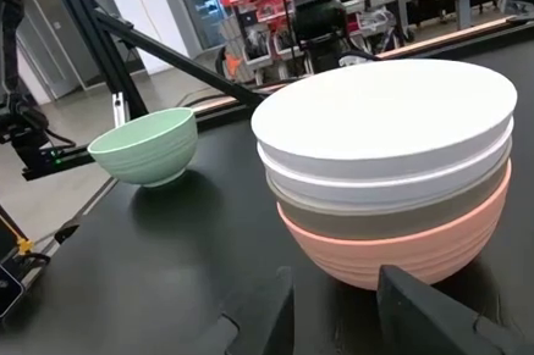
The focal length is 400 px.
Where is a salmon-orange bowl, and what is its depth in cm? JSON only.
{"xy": [433, 253], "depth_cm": 20.4}
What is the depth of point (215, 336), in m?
0.07
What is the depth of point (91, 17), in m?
0.63
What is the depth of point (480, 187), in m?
0.19
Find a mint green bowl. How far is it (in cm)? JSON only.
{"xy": [144, 151], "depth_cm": 49.1}
